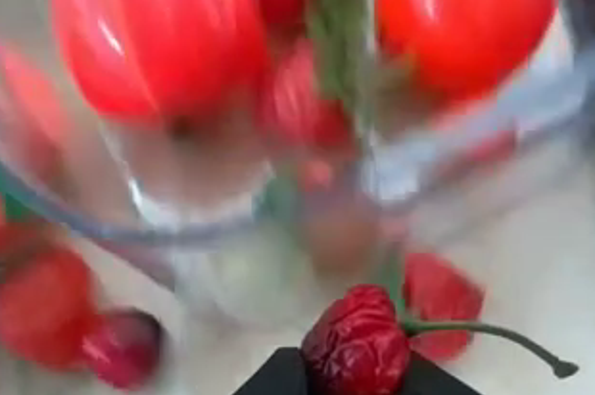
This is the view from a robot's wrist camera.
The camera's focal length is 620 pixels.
1. the small red berry at (121, 340), width
No need to be exact.
2 cm
